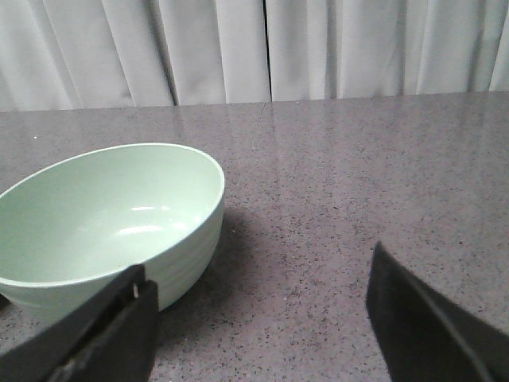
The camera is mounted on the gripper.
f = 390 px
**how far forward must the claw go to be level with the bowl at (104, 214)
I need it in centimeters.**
27.3 cm.

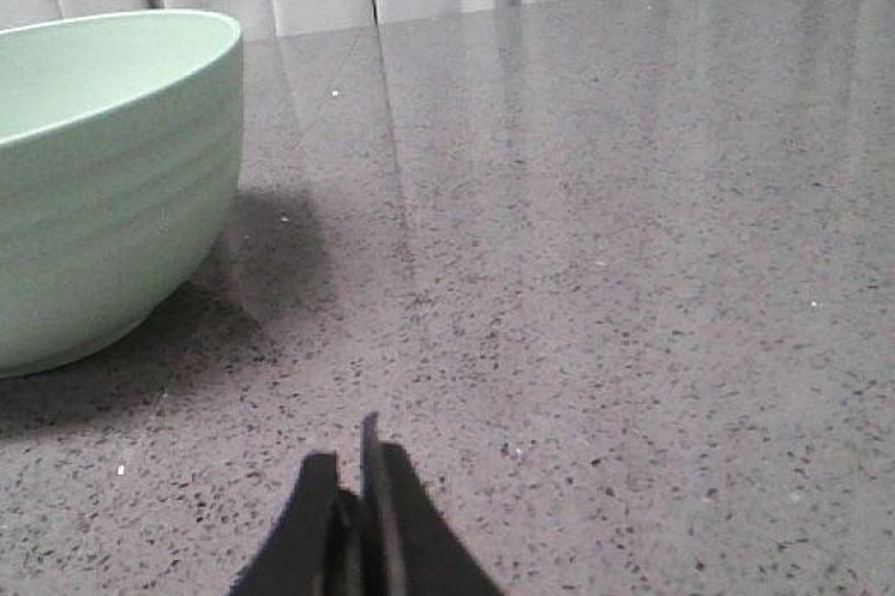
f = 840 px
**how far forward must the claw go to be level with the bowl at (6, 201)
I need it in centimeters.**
12.1 cm.

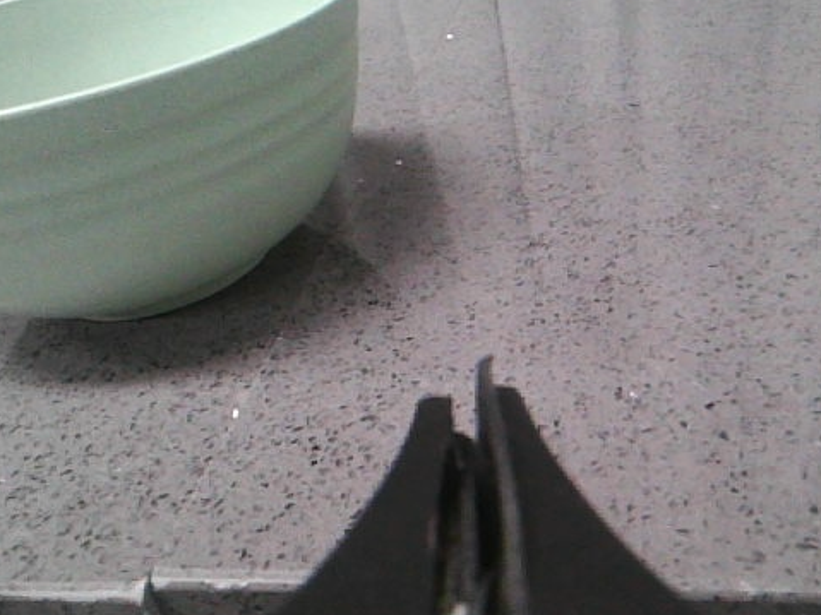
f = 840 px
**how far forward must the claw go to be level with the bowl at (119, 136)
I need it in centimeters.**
12.0 cm.

